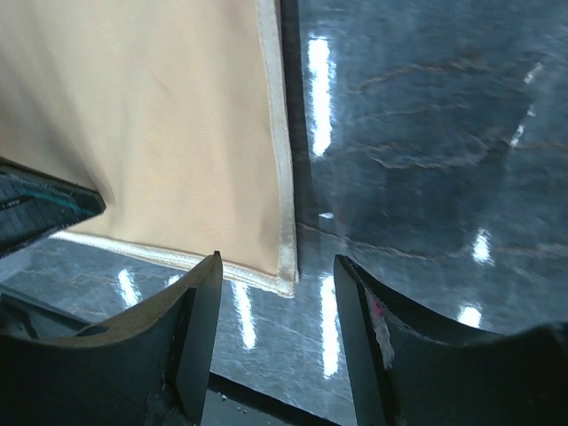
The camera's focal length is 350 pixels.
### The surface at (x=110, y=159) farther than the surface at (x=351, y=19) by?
Around 3.4 inches

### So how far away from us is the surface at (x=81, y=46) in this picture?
Around 6.8 inches

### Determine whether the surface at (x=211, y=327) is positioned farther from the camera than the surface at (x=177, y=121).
No

